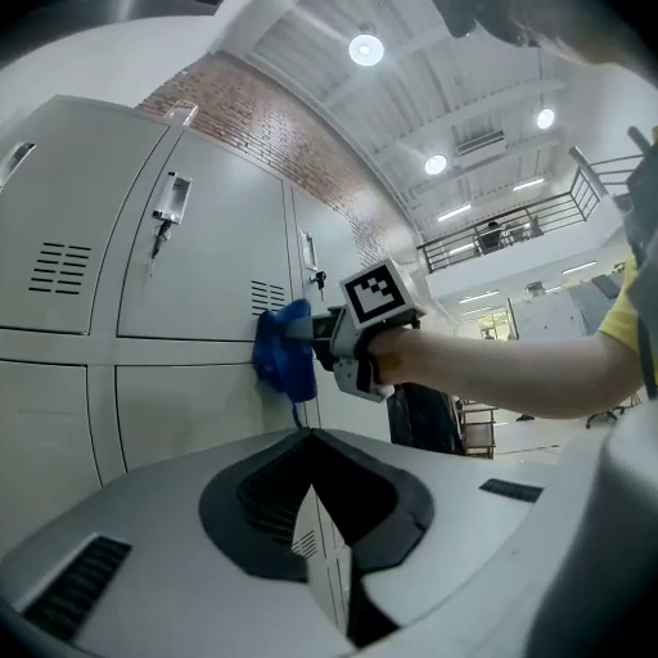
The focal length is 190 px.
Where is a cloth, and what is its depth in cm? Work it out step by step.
Location: (287, 347)
Edge pixels: (279, 310), (285, 395)
Span in pixels = √((285 - 279)² + (395 - 310)²) = 85 px
True span ≈ 13.0 cm
Distance from the camera = focal length × true span / span in pixels = 190 × 13.0 / 85 = 29.1 cm
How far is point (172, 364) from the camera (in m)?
0.193
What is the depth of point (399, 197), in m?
4.678
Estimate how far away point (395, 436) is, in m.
0.889
